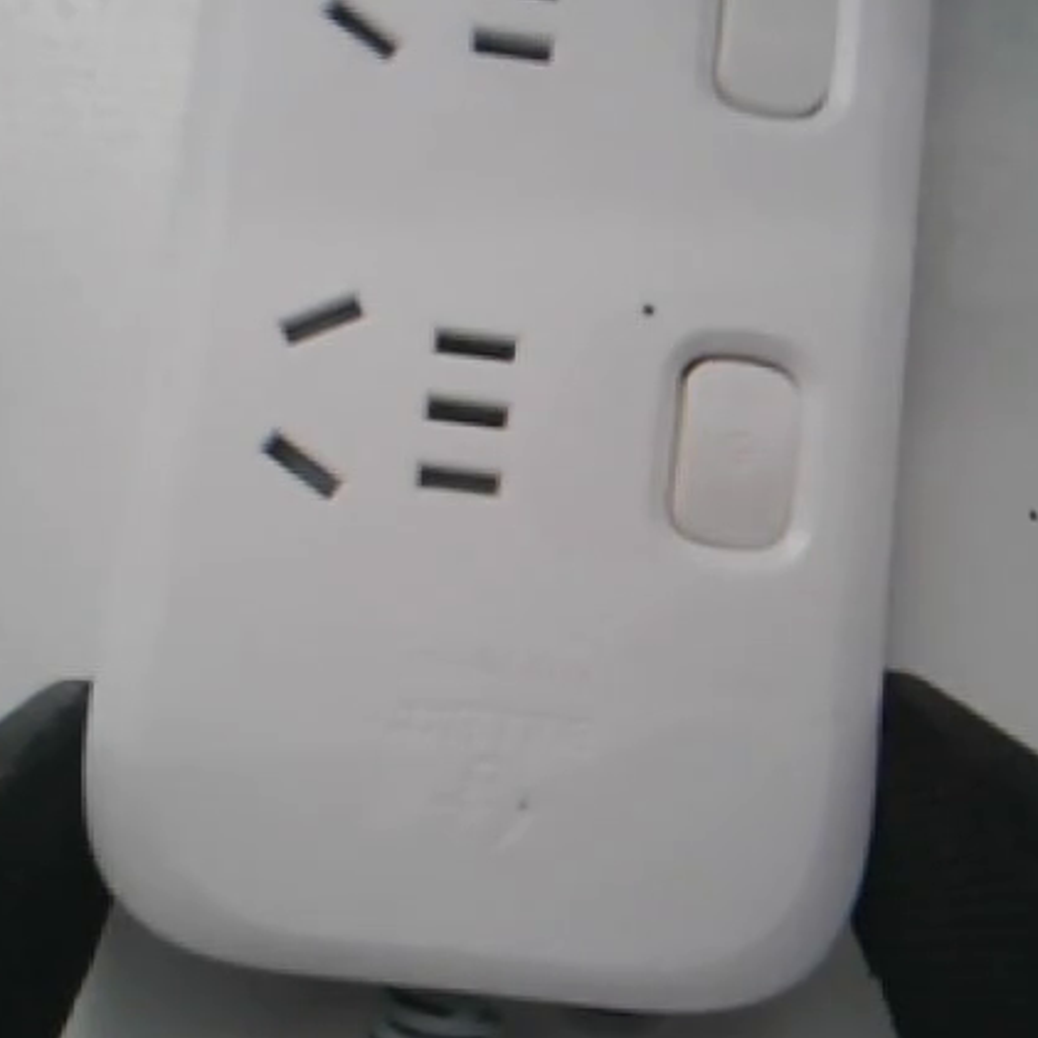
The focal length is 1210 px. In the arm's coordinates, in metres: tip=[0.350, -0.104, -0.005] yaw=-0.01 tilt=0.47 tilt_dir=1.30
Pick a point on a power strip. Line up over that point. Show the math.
Power strip: pixel (501, 696)
Where the gripper would land: (488, 813)
Error right in the image: about -0.001 m
Error up in the image: about 0.012 m
Image right, in the arm's axes = (cos(yaw), sin(yaw)) = (cos(-0.01), sin(-0.01)) = (1.000, -0.010)
Image up, in the arm's axes = (-sin(yaw), cos(yaw)) = (0.010, 1.000)
Move = error right * image right + error up * image up = -0.001 * (1.000, -0.010) + 0.012 * (0.010, 1.000) = (-0.001, 0.012) m
Target = tip + move = (0.350, -0.104) + (-0.001, 0.012) = (0.349, -0.092) m
Length of the move = sqrt((-0.001)^2 + 0.012^2) = 0.012 m
Lined up already (within 0.02 m)? 0.012 < 0.02, so yes
